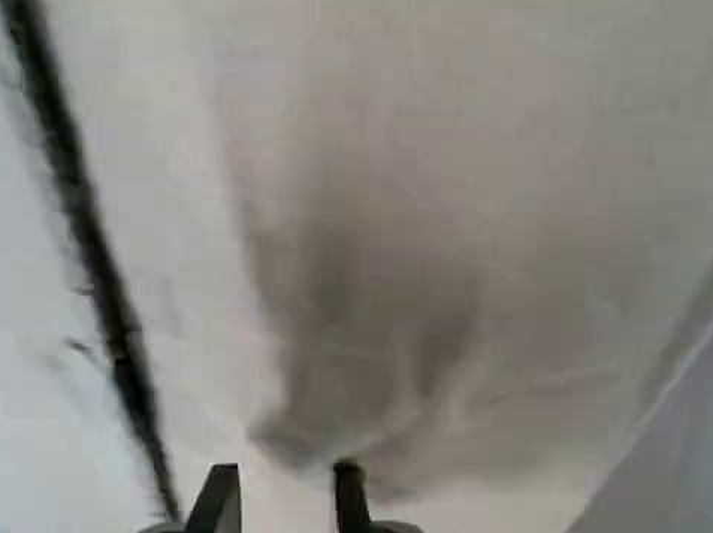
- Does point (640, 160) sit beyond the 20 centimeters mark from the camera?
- no
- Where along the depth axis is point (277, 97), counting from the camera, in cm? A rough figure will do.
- 11 centimeters from the camera.
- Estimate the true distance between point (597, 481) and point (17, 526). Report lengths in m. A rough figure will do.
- Approximately 0.34 meters.
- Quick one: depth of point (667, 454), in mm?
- The depth is 407 millimeters.
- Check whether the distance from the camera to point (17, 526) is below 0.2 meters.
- no
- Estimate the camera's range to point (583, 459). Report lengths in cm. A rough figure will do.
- 16 centimeters or so.
